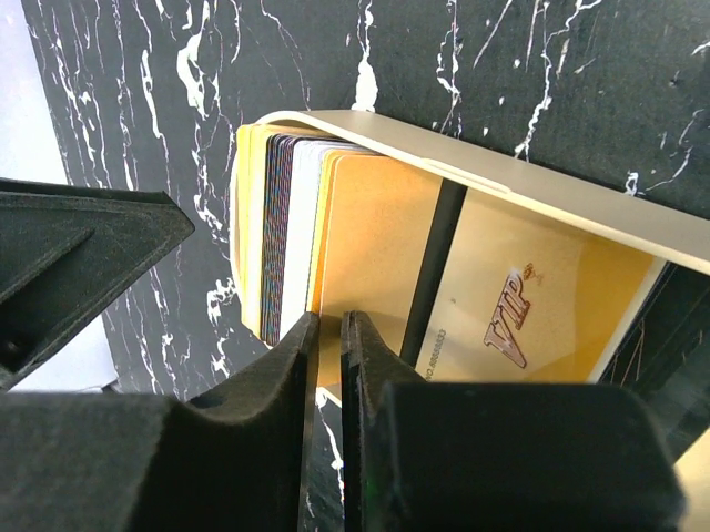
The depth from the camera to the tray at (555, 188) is 10.9 centimeters.
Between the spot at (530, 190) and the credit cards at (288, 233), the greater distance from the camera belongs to the credit cards at (288, 233).
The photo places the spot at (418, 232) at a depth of 14.0 centimeters.
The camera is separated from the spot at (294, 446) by 8.1 centimeters.
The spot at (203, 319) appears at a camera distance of 32.2 centimeters.
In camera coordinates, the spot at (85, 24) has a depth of 30.7 centimeters.
